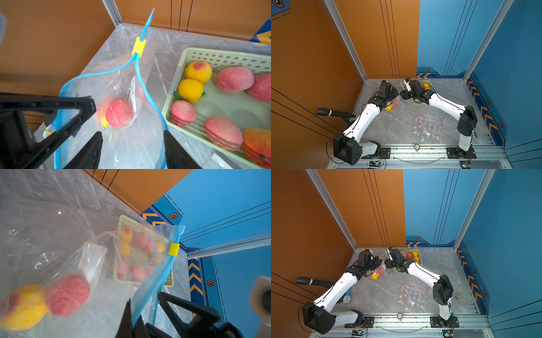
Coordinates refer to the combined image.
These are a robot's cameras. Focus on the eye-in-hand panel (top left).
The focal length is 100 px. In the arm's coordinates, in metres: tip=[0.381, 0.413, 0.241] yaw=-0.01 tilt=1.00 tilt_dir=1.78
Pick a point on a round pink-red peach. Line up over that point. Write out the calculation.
Round pink-red peach: pixel (118, 112)
Going straight down, the gripper lands at: (157, 138)
Gap right in the picture ≈ -0.078 m
Gap up in the picture ≈ 0.051 m
Picture right, in the arm's axes = (cos(yaw), sin(yaw)) = (cos(-0.01), sin(-0.01)) = (1.000, -0.010)
Picture up, in the arm's axes = (-sin(yaw), cos(yaw)) = (0.010, 1.000)
Move = gap right × picture right + gap up × picture up = -0.078 × (1.000, -0.010) + 0.051 × (0.010, 1.000) = (-0.077, 0.052) m
Target = tip + move = (0.381, 0.413) + (-0.077, 0.052) = (0.304, 0.465) m
Distance to move = √((-0.077)² + 0.052²) = 0.093 m
Lined up before moving (within 0.02 m)? 0.093 ≥ 0.02, so no
